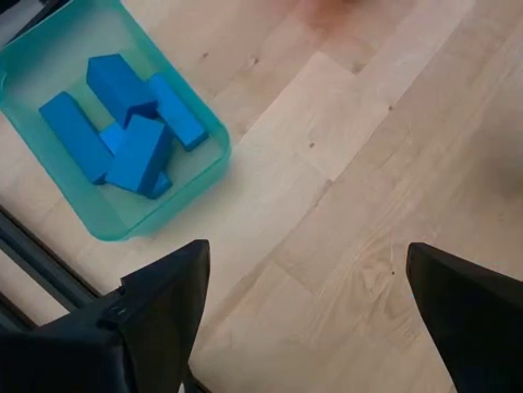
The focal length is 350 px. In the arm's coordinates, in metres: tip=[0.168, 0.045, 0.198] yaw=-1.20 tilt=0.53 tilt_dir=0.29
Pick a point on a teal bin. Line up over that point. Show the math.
Teal bin: pixel (12, 71)
Going straight down, the gripper lands at: (276, 263)
Offset right in the picture ≈ -0.242 m
Offset up in the picture ≈ 0.171 m
Picture right, in the arm's axes = (cos(yaw), sin(yaw)) = (cos(-1.20), sin(-1.20)) = (0.362, -0.932)
Picture up, in the arm's axes = (-sin(yaw), cos(yaw)) = (0.932, 0.362)
Move = offset right × picture right + offset up × picture up = -0.242 × (0.362, -0.932) + 0.171 × (0.932, 0.362) = (0.072, 0.287) m
Target = tip + move = (0.168, 0.045) + (0.072, 0.287) = (0.240, 0.332) m
Distance to move = √(0.072² + 0.287²) = 0.296 m
Lined up to begin with (within 0.02 m)? 0.296 ≥ 0.02, so no
